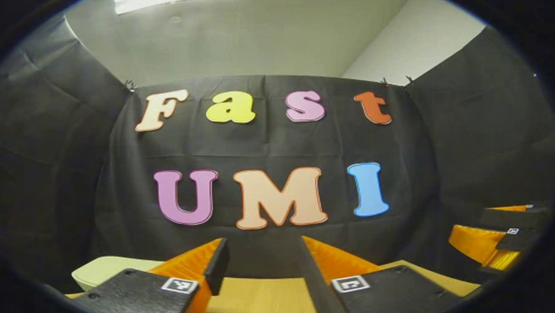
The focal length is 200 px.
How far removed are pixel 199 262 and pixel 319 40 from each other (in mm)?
2597

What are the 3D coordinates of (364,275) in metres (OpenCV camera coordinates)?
(0.042, 0.063, 0.070)

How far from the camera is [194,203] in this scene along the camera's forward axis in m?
0.71

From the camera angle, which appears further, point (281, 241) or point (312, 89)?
point (312, 89)

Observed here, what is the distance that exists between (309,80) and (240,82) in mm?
390

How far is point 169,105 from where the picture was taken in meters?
0.92

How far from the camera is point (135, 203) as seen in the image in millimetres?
691

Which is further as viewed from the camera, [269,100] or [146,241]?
[269,100]

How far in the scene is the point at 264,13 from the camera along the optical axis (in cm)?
154.5

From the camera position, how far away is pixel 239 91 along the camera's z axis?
0.99 m

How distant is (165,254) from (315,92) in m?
1.16

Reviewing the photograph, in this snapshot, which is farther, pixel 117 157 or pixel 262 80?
pixel 262 80

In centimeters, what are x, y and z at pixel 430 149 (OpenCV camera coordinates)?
(70.0, -4.2, 70.2)

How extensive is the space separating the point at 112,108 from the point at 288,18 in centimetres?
197.0

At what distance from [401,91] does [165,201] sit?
1322mm

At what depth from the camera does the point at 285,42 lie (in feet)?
6.38

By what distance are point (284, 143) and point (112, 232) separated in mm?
963

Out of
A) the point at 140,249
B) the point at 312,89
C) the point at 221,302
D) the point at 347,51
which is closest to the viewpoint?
the point at 221,302

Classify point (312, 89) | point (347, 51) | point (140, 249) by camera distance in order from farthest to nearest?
point (347, 51) → point (312, 89) → point (140, 249)

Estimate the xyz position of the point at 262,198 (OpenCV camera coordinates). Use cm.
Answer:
(-5.4, 17.6, 71.7)

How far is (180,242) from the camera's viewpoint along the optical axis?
0.68 metres

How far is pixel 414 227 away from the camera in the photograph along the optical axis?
0.63 m

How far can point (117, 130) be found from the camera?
0.80m
